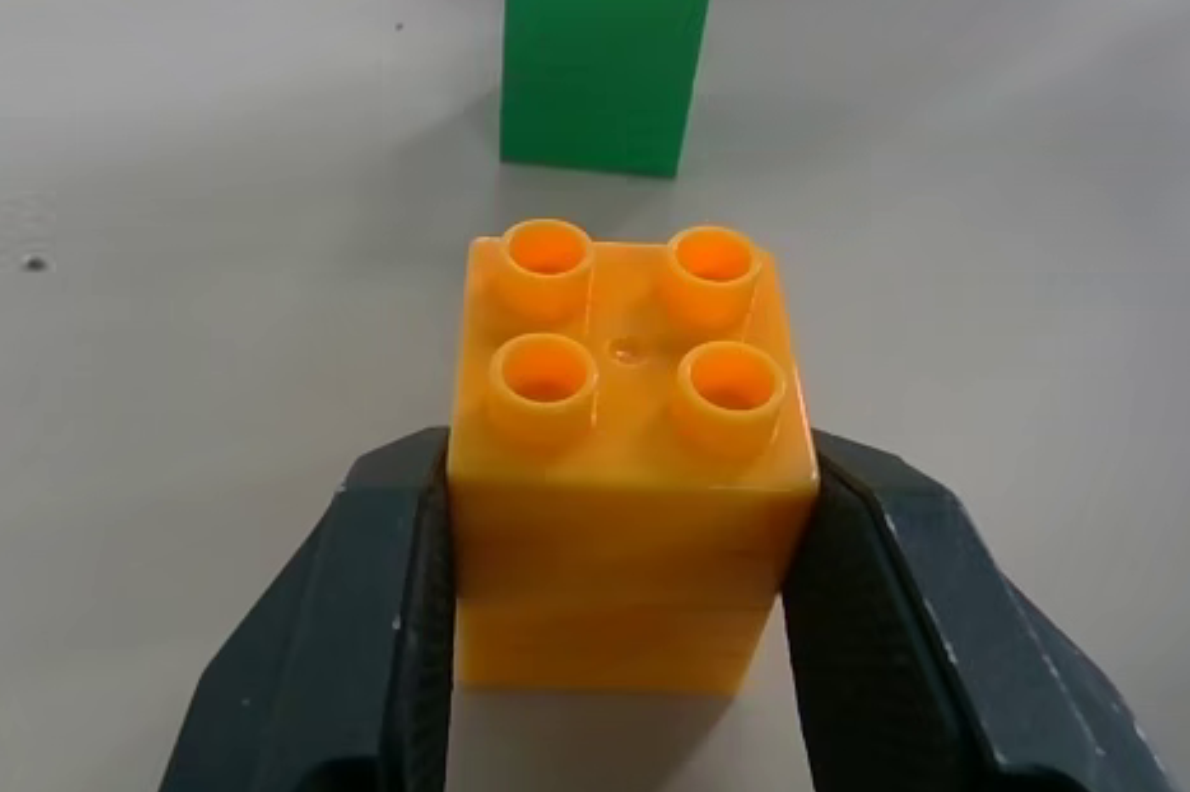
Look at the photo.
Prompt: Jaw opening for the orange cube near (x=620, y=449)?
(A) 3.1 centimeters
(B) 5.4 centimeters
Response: A

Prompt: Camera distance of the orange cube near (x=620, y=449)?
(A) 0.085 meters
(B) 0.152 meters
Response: A

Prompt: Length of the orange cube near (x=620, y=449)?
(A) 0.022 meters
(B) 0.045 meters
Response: B

